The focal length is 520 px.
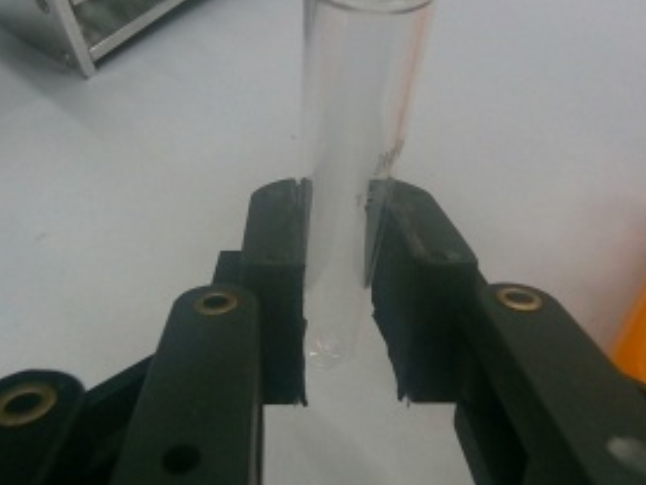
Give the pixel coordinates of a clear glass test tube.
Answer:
(365, 76)

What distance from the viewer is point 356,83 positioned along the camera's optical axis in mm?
71

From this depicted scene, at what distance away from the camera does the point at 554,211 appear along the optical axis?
208mm

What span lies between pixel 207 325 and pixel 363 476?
0.104 metres

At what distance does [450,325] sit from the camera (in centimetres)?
8.0

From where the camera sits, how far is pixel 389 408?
0.163 metres

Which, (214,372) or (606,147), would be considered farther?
(606,147)

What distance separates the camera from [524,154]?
22.6 cm

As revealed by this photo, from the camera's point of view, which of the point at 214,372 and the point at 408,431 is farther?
the point at 408,431

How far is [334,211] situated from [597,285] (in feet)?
0.468

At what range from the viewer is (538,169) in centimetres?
22.1

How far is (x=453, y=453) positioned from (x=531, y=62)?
20.0 cm

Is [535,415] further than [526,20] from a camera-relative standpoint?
No

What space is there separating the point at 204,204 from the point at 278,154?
0.133 ft

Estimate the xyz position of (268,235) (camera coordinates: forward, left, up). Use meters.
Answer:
(0.085, 0.009, 0.001)

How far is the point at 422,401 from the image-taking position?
0.085 m

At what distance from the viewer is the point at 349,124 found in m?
0.075

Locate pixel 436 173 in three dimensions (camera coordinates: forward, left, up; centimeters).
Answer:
(21.9, -4.8, 2.9)
